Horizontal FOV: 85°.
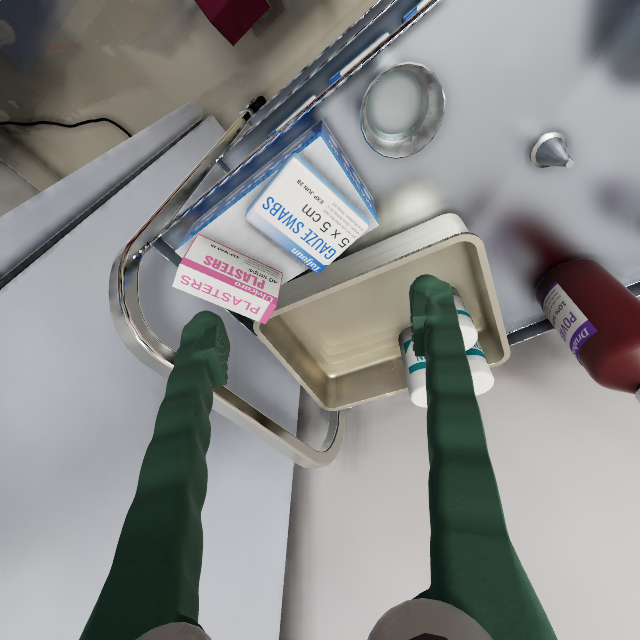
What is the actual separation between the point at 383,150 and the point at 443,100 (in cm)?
5.4

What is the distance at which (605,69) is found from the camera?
27.6 cm

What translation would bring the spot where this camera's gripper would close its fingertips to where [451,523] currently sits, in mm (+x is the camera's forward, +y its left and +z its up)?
(-115, -24, -37)

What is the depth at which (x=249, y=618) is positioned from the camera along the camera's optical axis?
0.386 meters

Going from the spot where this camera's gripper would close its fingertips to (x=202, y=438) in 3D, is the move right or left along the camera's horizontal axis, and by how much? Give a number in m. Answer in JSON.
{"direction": "left", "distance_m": 0.033}

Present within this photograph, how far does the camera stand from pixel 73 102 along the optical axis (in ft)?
3.001

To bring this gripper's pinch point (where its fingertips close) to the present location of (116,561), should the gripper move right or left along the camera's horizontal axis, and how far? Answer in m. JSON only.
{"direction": "left", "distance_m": 0.035}

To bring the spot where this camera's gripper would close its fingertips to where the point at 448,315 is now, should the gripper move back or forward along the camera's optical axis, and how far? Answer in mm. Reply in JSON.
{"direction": "back", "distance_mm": 43}

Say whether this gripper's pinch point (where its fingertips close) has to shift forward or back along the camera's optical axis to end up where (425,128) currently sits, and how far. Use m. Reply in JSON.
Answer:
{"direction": "forward", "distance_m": 0.109}

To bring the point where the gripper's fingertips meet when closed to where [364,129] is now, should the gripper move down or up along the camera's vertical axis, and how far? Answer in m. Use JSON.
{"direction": "up", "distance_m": 0.147}

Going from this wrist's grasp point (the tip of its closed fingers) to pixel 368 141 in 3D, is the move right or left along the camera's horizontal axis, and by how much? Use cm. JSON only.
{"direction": "right", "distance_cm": 4.0}

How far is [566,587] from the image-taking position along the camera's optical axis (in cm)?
31.9

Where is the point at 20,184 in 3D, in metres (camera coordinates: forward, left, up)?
(0.942, 0.812, 0.367)

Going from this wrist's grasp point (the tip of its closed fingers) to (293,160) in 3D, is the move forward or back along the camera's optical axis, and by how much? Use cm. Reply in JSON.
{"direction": "forward", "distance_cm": 8.2}

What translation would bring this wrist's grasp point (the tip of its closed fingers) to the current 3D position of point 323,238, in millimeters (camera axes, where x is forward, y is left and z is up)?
(122, -5, 67)

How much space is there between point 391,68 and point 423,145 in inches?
2.34

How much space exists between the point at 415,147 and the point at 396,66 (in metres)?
0.059

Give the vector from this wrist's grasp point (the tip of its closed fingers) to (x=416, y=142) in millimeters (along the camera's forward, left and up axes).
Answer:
(112, -81, 144)

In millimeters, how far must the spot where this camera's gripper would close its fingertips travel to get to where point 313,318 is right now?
281

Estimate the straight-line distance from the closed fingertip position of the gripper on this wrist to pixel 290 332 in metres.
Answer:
0.293
